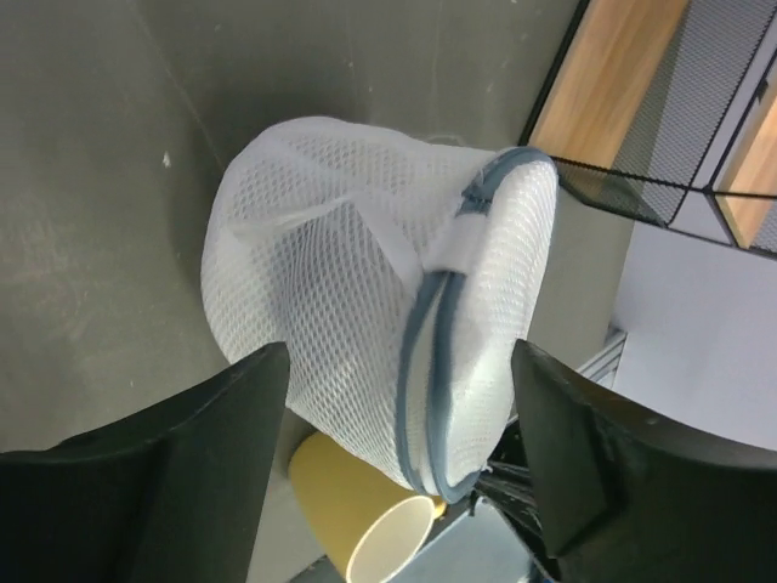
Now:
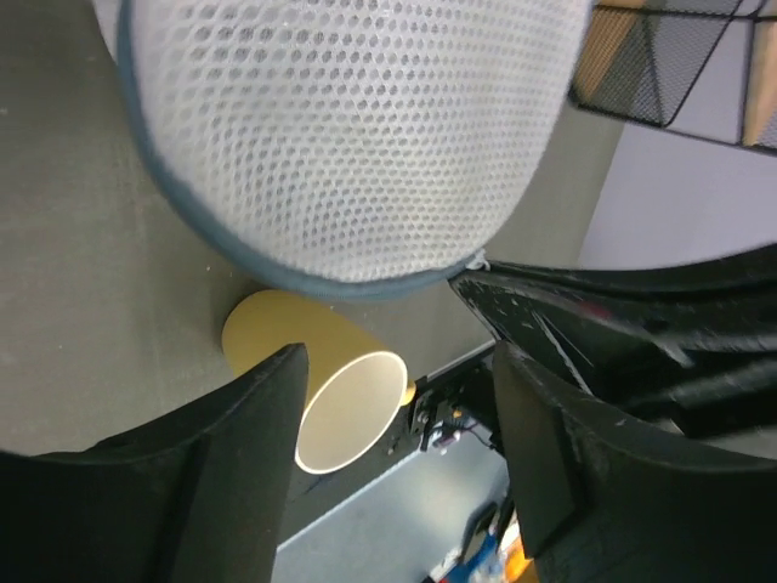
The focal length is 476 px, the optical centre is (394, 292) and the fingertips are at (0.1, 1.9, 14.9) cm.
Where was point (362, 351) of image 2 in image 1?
[395, 501]
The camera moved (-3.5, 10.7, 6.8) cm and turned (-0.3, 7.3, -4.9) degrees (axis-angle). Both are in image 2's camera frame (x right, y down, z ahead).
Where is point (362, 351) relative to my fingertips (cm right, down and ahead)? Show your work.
Same point in image 1: (395, 501)
Lens distortion: small
Without the rotation = (395, 501) rotated by (0.3, -7.3, 4.9) degrees = (316, 497)
Disparity in y = 497 - 351 = 146 px
Pixels from centre = 497 - 292 = 205 px
Depth = (focal length * move down - pixels from centre * move ahead) / disparity = (476 * 10.7 - 205 * 6.8) / 146 = (5093.2 - 1394) / 146 = 3699.2 / 146 = 25.3 cm
Right of the camera = (x - centre x) * depth / focal length = (362 - 394) * 25.3 / 476 = -1.7 cm
Down from the camera = (y - centre y) * depth / focal length = (351 - 292) * 25.3 / 476 = 3.1 cm
From the fingertips = (right, down, depth) - fingertips = (-1.7, 3.1, 25.3) - (0.1, 1.9, 14.9) = (-1.8, 1.2, 10.4) cm
Would closing now pinch that exact spot? no
